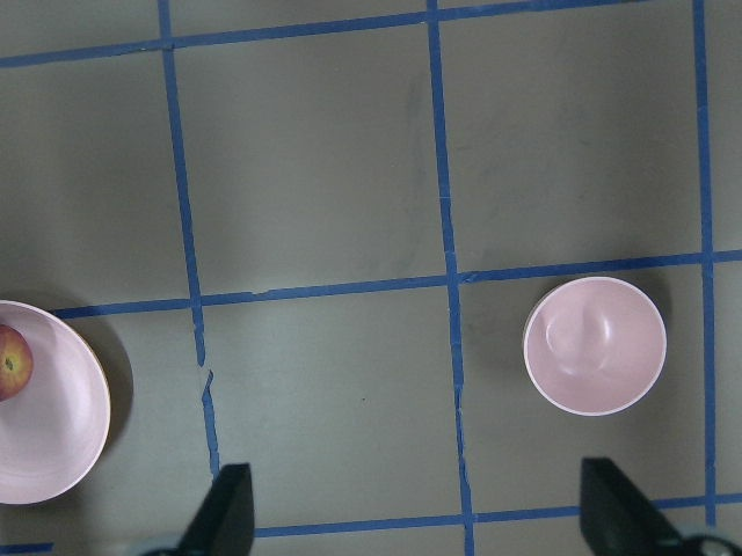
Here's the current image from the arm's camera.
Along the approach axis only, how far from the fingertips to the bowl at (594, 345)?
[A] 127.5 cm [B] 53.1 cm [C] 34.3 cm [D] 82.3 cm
C
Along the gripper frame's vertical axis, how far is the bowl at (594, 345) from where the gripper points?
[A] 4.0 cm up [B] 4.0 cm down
B
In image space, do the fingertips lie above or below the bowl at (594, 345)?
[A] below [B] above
A
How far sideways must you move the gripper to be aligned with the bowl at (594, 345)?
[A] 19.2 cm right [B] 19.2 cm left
A
